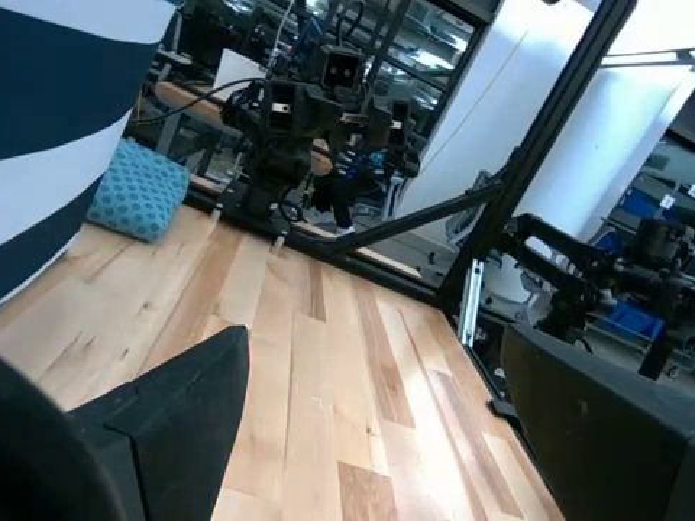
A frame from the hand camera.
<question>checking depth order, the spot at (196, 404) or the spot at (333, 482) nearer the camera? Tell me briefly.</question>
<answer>The spot at (196, 404) sits closer.</answer>
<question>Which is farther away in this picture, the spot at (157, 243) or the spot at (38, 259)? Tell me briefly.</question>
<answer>I think the spot at (157, 243).</answer>
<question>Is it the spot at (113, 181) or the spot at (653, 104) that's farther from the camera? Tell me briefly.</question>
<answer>I'd go with the spot at (653, 104).</answer>
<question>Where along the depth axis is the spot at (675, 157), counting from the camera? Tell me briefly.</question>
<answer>444.1 centimeters, roughly.</answer>
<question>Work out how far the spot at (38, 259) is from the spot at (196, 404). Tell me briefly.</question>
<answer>About 31.7 centimeters, straight-line.</answer>
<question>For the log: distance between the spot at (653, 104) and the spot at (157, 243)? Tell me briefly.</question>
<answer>About 485.9 centimeters.</answer>
